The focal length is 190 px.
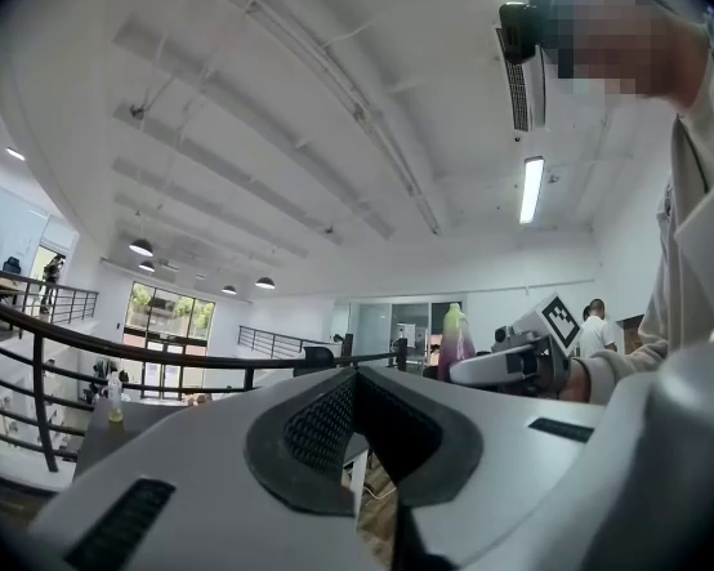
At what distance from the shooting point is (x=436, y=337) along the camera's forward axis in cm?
475.1

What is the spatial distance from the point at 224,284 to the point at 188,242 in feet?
9.19

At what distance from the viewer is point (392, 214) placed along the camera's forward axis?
3543 millimetres

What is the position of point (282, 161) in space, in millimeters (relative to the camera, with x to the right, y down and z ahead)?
(-1147, -1890, 2523)

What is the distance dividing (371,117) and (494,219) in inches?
110.44

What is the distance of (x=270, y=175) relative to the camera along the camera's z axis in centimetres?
283.2

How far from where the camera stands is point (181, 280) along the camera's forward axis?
5.43 metres

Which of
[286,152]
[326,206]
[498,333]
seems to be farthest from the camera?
[326,206]

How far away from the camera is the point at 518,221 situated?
2.69m

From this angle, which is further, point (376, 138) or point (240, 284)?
point (240, 284)

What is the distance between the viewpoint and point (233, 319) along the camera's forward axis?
6.92 meters

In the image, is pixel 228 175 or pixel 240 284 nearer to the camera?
pixel 228 175

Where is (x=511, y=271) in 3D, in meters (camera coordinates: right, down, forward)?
(2.514, -0.190, 2.678)

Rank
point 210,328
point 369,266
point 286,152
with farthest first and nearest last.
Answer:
point 210,328, point 369,266, point 286,152

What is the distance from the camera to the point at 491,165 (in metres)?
1.93

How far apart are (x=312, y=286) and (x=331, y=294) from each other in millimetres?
803

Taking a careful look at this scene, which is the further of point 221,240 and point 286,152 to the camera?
point 221,240

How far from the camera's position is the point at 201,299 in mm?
6377

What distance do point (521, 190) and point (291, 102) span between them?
3.28 meters

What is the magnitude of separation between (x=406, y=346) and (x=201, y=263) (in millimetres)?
7132

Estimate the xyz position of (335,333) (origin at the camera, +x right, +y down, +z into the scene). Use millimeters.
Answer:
(-601, 1358, 5428)

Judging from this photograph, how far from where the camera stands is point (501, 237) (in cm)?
283.7

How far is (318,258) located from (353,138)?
378.8 centimetres
